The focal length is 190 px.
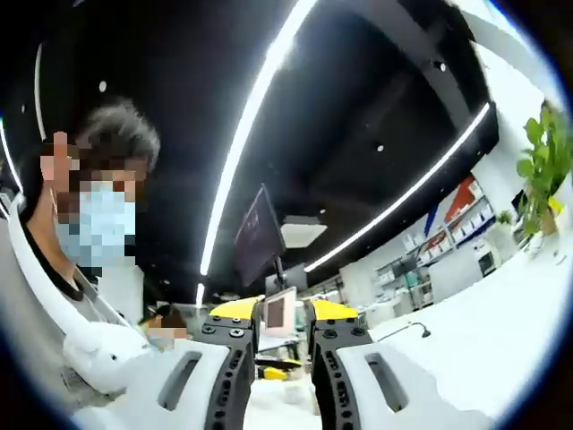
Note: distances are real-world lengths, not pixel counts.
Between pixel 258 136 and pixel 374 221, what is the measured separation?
318.0 cm

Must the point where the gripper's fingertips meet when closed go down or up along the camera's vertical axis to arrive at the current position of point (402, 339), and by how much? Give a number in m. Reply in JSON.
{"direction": "down", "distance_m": 0.411}

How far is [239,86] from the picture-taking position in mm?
1657

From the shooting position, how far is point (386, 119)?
2.23 metres

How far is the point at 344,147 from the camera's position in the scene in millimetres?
2597

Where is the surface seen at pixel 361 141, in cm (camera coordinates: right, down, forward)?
(116.2, -110.0, 253.3)

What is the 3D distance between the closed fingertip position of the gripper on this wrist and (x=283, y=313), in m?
0.82

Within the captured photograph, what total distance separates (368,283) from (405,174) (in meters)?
3.46

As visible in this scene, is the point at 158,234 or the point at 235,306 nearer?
the point at 235,306

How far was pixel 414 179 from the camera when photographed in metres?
3.43

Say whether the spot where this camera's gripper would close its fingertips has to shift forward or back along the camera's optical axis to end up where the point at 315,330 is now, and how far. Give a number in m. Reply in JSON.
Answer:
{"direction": "back", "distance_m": 0.053}

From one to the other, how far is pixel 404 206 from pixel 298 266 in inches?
141.89

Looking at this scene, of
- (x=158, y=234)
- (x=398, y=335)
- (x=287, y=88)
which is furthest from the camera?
(x=158, y=234)

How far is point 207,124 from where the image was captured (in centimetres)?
194.2

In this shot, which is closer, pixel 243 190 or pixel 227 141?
pixel 227 141

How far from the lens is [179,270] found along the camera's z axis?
4.57m

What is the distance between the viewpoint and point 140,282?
3.80 meters

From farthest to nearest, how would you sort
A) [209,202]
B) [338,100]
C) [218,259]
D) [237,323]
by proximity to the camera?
[218,259]
[209,202]
[338,100]
[237,323]

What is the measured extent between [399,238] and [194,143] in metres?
5.69

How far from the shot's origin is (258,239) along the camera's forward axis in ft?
3.18

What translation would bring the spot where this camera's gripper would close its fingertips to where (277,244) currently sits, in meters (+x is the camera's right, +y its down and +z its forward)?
(-0.038, 0.074, 0.680)

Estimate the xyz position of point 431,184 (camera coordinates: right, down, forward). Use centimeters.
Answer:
(365.6, -74.5, 361.8)

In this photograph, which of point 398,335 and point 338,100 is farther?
point 338,100

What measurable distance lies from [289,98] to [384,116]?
4.685 feet

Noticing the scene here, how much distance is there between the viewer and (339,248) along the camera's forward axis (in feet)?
15.73

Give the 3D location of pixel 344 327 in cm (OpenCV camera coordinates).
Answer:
(2.7, 5.1, 7.1)

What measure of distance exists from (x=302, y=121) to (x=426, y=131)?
2345mm
